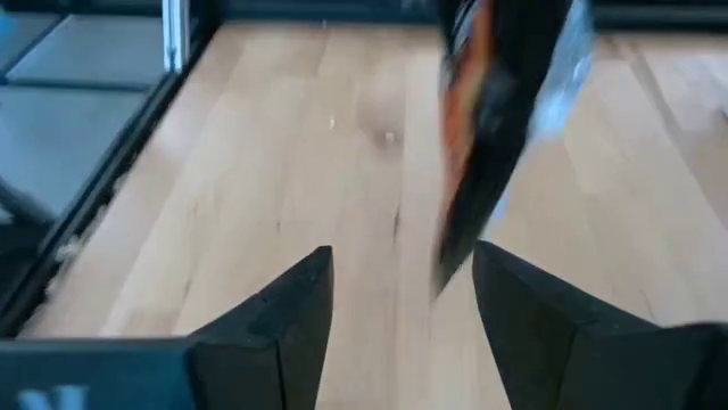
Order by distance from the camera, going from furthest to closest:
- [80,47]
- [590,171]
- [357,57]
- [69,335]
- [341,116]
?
[80,47], [357,57], [341,116], [590,171], [69,335]

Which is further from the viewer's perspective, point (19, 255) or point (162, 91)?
point (162, 91)

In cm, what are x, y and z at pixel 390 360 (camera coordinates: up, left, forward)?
(-9.3, -1.6, 21.9)

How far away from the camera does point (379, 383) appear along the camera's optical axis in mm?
212

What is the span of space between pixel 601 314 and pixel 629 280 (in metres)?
0.23

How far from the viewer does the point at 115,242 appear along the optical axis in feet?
0.89

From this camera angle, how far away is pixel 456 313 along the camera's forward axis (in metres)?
0.23

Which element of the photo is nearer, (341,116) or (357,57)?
(341,116)

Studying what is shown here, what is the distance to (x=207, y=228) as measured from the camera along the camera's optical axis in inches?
10.92

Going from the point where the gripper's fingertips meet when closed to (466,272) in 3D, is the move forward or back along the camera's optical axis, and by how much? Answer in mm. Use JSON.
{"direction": "forward", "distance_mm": 142}

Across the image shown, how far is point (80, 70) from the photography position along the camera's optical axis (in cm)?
169.0

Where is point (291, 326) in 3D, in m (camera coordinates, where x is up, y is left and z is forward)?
(-0.021, 0.012, 0.063)

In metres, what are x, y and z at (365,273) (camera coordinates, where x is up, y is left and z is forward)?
(-0.048, -0.001, 0.253)

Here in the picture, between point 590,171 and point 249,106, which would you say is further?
point 249,106

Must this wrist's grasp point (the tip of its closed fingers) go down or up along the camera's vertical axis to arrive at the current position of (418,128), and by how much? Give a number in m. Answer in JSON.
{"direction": "up", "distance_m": 0.087}

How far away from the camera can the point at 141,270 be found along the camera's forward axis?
258 mm

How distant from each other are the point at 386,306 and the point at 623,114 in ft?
0.96

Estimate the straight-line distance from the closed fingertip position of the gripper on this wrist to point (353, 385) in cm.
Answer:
13.4

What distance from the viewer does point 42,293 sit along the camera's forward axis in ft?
0.82

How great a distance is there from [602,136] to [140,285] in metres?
0.39

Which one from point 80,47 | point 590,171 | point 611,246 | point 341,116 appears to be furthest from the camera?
point 80,47

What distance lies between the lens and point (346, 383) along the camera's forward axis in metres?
0.21

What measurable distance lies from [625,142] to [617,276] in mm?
138

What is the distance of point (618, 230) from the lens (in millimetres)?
269

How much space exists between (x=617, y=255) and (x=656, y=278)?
0.03m

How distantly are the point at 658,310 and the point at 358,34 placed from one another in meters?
0.39

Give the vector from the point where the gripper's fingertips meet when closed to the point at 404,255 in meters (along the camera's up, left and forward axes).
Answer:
(-0.018, -0.018, 0.151)
